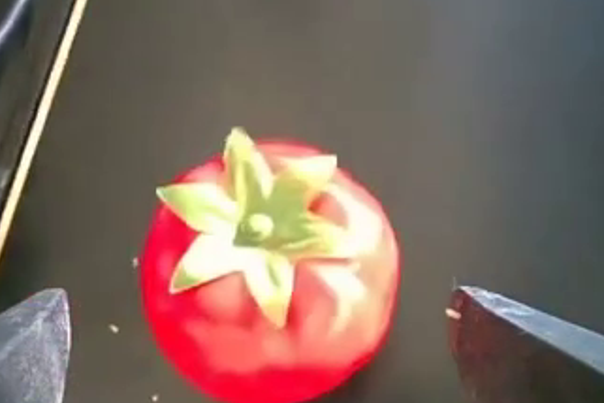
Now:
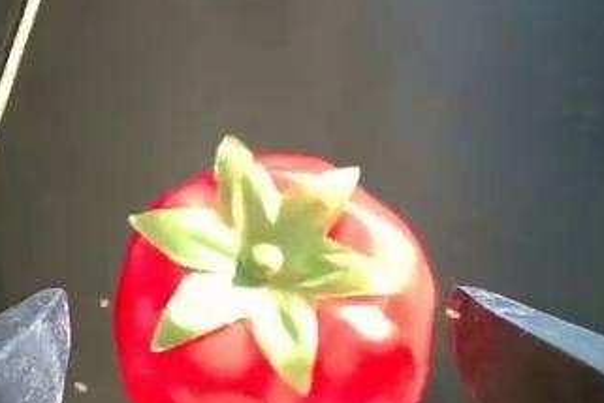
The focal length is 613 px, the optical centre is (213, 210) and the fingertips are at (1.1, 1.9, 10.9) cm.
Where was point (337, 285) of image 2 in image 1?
[311, 248]
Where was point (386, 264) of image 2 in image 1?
[353, 234]
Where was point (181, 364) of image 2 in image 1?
[191, 303]
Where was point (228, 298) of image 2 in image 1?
[229, 254]
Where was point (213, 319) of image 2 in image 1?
[216, 269]
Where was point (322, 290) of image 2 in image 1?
[300, 252]
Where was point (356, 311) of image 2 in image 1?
[326, 269]
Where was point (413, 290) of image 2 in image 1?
[375, 257]
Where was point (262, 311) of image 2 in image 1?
[254, 266]
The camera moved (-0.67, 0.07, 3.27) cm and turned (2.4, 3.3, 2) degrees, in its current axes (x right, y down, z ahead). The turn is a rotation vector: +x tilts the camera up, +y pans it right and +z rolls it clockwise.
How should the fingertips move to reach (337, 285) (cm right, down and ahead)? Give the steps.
Same point in image 1: (311, 248)
Lens distortion: small
Corrected for the turn = (311, 248) rotated by (-2.4, -3.3, -2) degrees = (277, 271)
Parallax in x = 277 - 337 = -60 px
Pixels from centre = 277 - 213 = 64 px
Depth = (focal length × move right - pixels from centre × move ahead) / parallax = (613 × (-0.67) - 64 × 3.27) / (-60) = (-410.71 - 209.28) / (-60) = -619.99 / (-60) = 10.3 cm
Right of the camera = (x - centre x) × depth / focal length = (337 - 213) × 10.3 / 613 = 2.1 cm
Down from the camera = (y - centre y) × depth / focal length = (285 - 210) × 10.3 / 613 = 1.3 cm
Offset = (right, down, depth) - fingertips = (2.1, 1.3, 10.3) - (1.1, 1.9, 10.9) = (1.0, -0.6, -0.6) cm
Between the fingers? yes
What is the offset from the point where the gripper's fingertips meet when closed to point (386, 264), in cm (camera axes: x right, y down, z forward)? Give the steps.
Same point in image 1: (353, 234)
Lens distortion: small
Corrected for the turn = (353, 234) rotated by (-2.4, -3.3, -2) degrees = (318, 255)
Parallax in x = 318 - 386 = -68 px
Pixels from centre = 318 - 213 = 105 px
Depth = (focal length × move right - pixels from centre × move ahead) / parallax = (613 × (-0.67) - 105 × 3.27) / (-68) = (-410.71 - 343.35) / (-68) = -754.06 / (-68) = 11.1 cm
Right of the camera = (x - centre x) × depth / focal length = (386 - 213) × 11.1 / 613 = 3.1 cm
Down from the camera = (y - centre y) × depth / focal length = (264 - 210) × 11.1 / 613 = 1.0 cm
Offset = (right, down, depth) - fingertips = (3.1, 1.0, 11.1) - (1.1, 1.9, 10.9) = (2.0, -0.9, 0.2) cm
Between the fingers? maybe
